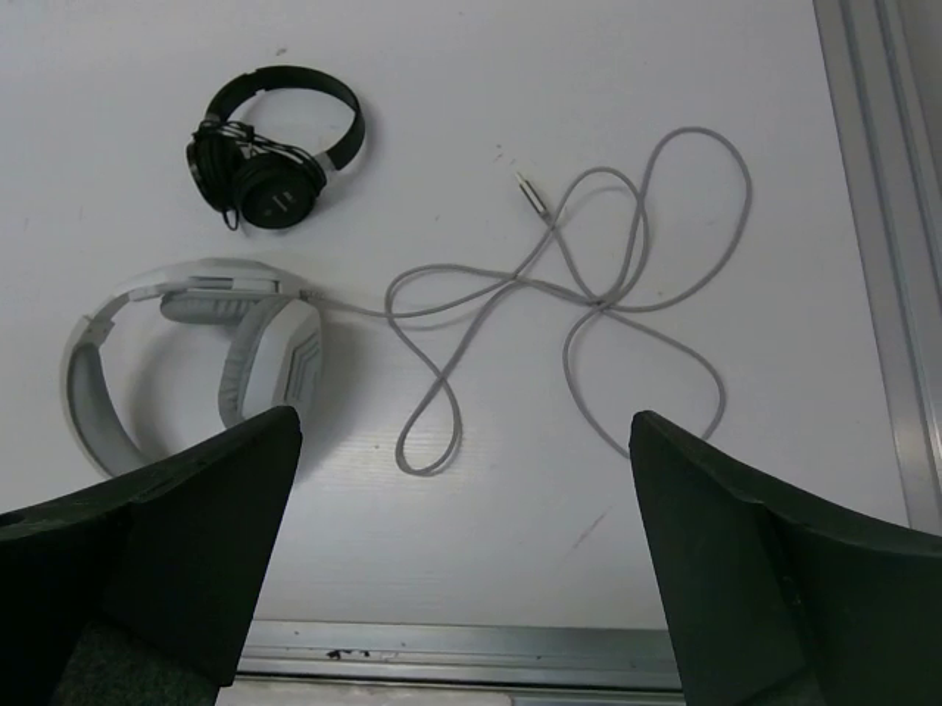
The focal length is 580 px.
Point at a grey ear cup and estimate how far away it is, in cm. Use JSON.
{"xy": [243, 349], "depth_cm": 41.2}
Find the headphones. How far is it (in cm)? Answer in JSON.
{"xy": [253, 177], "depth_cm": 49.1}
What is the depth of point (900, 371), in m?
0.44
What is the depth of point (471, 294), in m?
0.49
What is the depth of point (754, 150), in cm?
50.1
